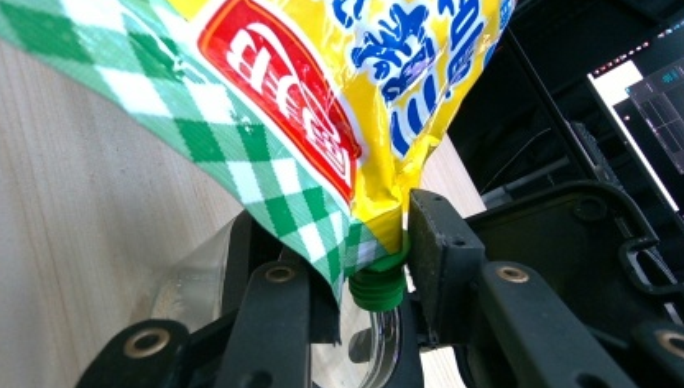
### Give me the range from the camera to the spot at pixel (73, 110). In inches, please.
The spot at pixel (73, 110) sits 6.6 inches from the camera.

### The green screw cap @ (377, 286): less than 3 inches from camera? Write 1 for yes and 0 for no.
0

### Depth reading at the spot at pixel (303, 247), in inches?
Seen from the camera, the spot at pixel (303, 247) lies at a depth of 2.6 inches.

